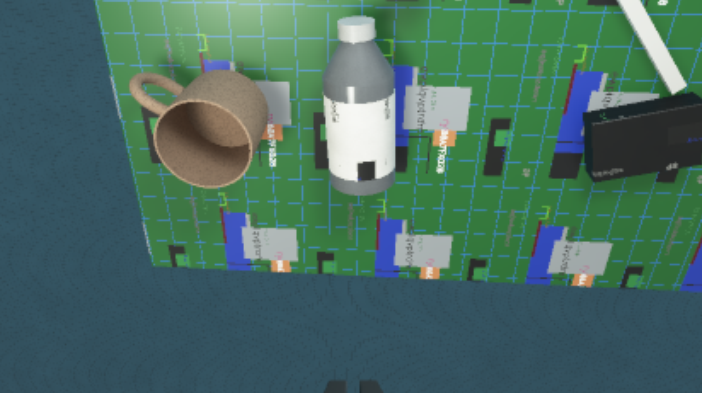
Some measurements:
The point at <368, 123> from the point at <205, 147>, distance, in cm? 16.9 cm
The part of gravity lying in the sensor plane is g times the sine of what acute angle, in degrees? 33°
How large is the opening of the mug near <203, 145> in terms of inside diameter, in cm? 7.8 cm
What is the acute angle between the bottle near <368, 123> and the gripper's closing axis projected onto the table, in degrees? 88°
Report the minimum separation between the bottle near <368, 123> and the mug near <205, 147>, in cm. 5.6 cm
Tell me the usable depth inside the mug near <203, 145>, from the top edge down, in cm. 7.2 cm
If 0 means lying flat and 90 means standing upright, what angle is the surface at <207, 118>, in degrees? 0°
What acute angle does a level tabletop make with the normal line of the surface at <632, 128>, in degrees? 90°
